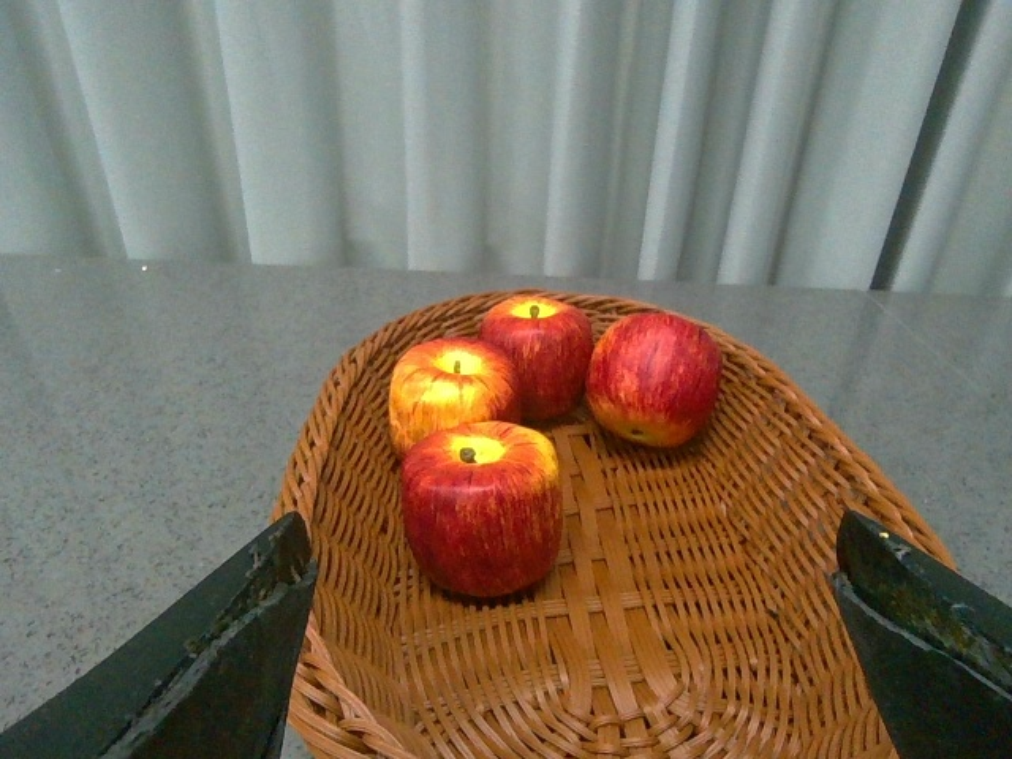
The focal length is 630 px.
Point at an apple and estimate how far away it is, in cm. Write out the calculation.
Location: (479, 483)
Opposite edges: (473, 423), (491, 597)
Size in the image = √((491 − 473)² + (597 − 423)²) = 175 px
Real size ≈ 7.2 cm
Depth = focal length × real size ÷ size in the image = 630 × 7.2 ÷ 175 = 25.9 cm
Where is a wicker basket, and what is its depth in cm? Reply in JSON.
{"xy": [683, 633], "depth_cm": 25.3}
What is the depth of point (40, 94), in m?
0.614
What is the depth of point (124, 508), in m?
0.327
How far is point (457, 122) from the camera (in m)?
0.594
